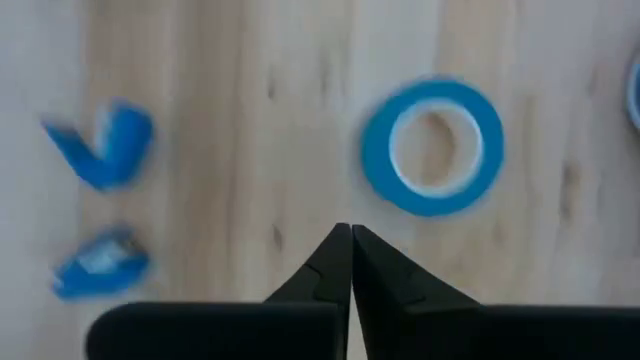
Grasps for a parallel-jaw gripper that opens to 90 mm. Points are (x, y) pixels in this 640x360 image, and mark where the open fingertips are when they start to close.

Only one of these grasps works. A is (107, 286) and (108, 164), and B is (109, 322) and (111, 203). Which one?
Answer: B

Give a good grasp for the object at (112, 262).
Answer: [[105, 215], [113, 310]]

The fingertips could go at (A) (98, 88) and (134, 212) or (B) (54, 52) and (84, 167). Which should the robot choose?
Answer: A

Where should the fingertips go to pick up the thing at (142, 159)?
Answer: [[98, 95], [122, 207]]

